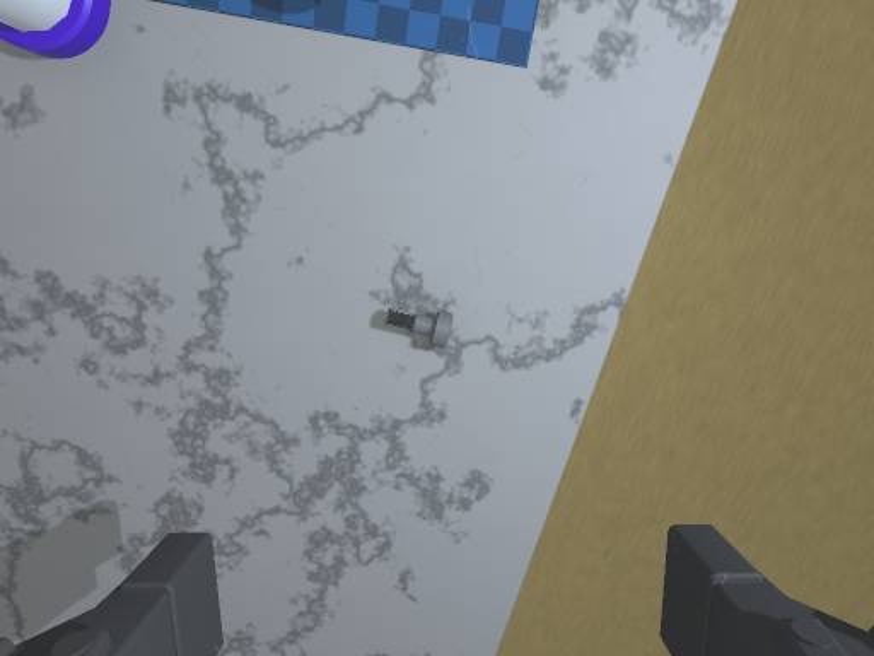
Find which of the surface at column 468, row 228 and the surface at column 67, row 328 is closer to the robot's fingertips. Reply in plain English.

It's the surface at column 468, row 228 that's closer.

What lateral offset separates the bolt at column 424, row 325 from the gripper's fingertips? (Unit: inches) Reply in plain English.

0.4 in left or so.

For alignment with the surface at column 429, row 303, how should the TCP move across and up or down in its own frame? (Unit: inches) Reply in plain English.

Roughly 0.2 in left and 0.7 in up.

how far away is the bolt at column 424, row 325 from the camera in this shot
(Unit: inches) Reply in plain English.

I'd estimate 15.3 in.

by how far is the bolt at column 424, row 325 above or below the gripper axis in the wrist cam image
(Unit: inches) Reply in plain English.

I'd say 0.1 in up.

